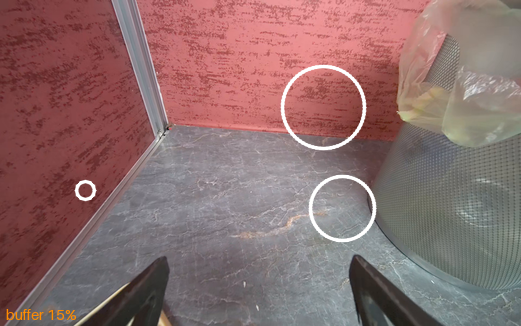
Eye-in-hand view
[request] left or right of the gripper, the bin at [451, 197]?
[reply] My answer: right.
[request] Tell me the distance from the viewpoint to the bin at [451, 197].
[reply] The camera is 0.218 m from the bin at [451, 197].
